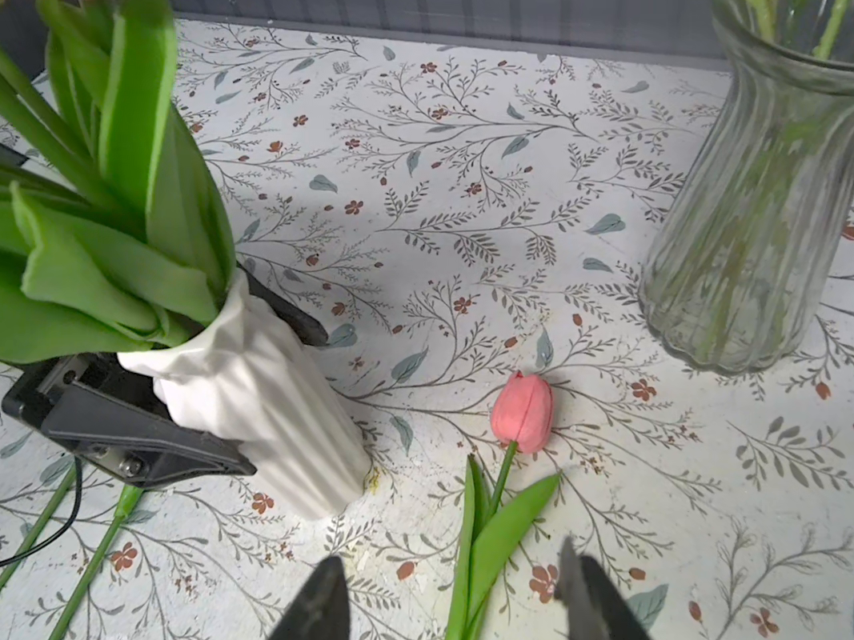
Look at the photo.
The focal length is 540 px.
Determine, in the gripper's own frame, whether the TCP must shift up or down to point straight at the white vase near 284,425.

down

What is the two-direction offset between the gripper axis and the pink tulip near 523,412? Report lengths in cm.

right: 3.3 cm; down: 11.9 cm

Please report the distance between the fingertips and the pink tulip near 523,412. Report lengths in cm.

22.6 cm

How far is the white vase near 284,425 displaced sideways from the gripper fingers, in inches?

left: 3.4 in

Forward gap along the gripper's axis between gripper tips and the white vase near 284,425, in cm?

13.8 cm

